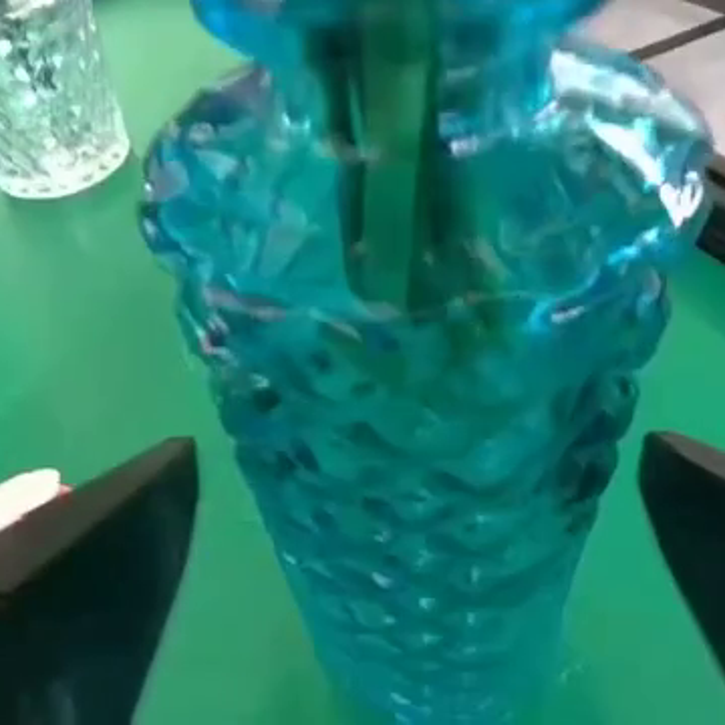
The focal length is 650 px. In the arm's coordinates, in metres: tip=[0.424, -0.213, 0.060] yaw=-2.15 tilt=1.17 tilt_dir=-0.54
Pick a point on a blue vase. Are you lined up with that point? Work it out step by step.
Blue vase: pixel (433, 383)
Where the gripper would land if it went straight down: (415, 620)
Offset right in the picture: about 0.003 m
Offset up in the picture: about -0.019 m, ignoring height (the point only appears above the landing spot because of the viewpoint)
Picture right, in the arm's axes = (cos(yaw), sin(yaw)) = (cos(-2.15), sin(-2.15)) = (-0.547, -0.837)
Picture up, in the arm's axes = (-sin(yaw), cos(yaw)) = (0.837, -0.547)
Move = offset right * picture right + offset up * picture up = 0.003 * (-0.547, -0.837) + (-0.019) * (0.837, -0.547) = (-0.018, 0.008) m
Target = tip + move = (0.424, -0.213) + (-0.018, 0.008) = (0.406, -0.205) m
Length of the move = sqrt((-0.018)^2 + 0.008^2) = 0.01970 m
Lined up (within 0.02 m)? 0.01970 < 0.02, so yes
